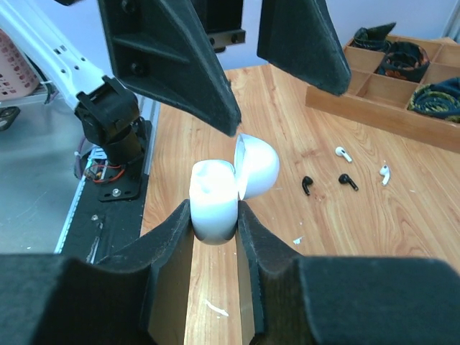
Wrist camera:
Query: Imagine a barrier running down the right edge of the frame. Which would be nearer to it sideways, the white earbud located at (341, 152) or the lid?
[A] the lid
[B] the white earbud
Result: [B]
Query: Is the pixel column number of the white earbud located at (341, 152) lower than that of the image's centre column?
[A] yes
[B] no
Result: [B]
Query: If you set aside whichever of the white earbud located at (341, 152) and the lid is farther from the camera, is the lid what remains?
[A] no
[B] yes
Result: [B]
